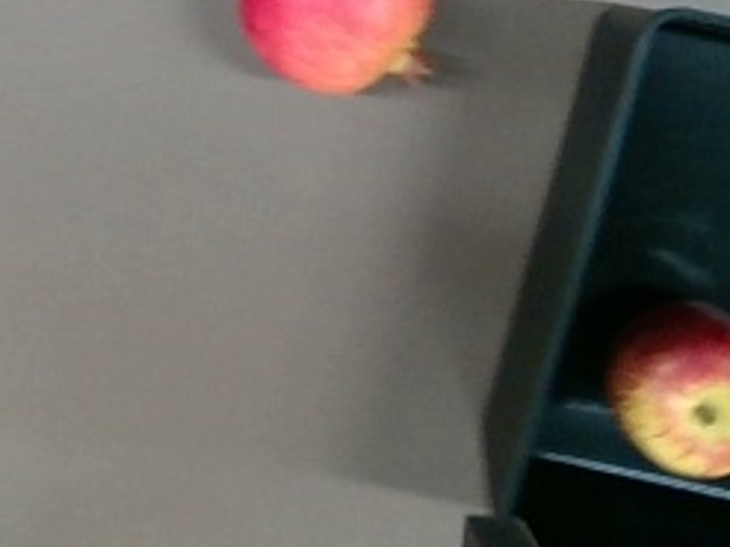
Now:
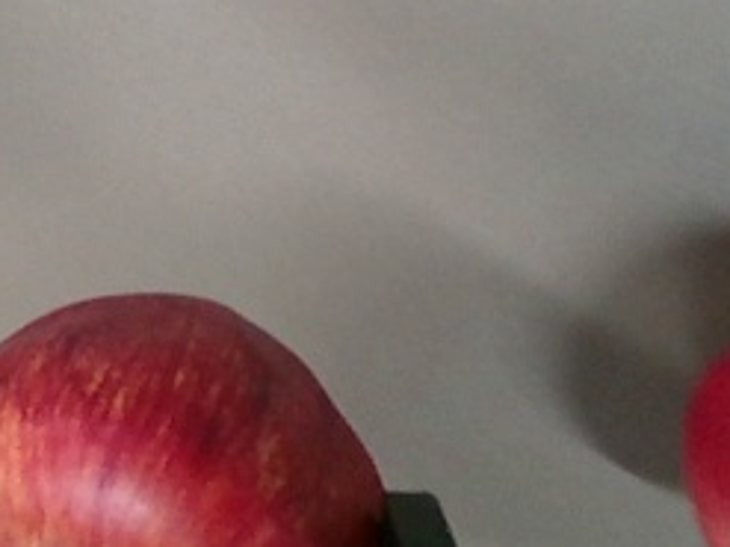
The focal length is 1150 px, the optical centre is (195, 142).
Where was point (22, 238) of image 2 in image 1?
out of view
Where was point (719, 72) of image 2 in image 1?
out of view
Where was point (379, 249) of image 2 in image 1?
[75, 7]
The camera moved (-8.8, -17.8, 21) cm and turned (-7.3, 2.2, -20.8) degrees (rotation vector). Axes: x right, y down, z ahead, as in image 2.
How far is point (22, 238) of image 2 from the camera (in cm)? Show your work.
Same point in image 1: out of view, so can't triangulate
Depth ≈ 32.9 cm
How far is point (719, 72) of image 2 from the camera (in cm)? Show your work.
Same point in image 1: out of view, so can't triangulate
Depth ≈ 28.3 cm
